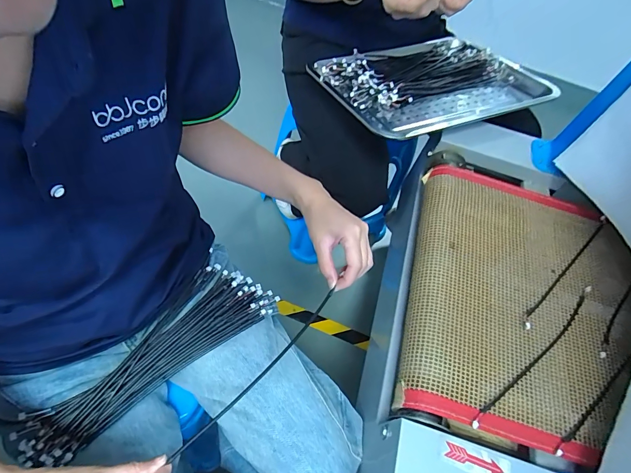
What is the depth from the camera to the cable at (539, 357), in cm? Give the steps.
Opposite edges: (585, 300), (476, 424)
Physical size across the view: about 20.0 cm
Size in the image = sqrt((585 - 476)^2 + (424 - 300)^2) = 165 px
Focal length: about 350 px
Depth = focal length * physical size / size in the image = 350 * 20.0 / 165 = 42.4 cm
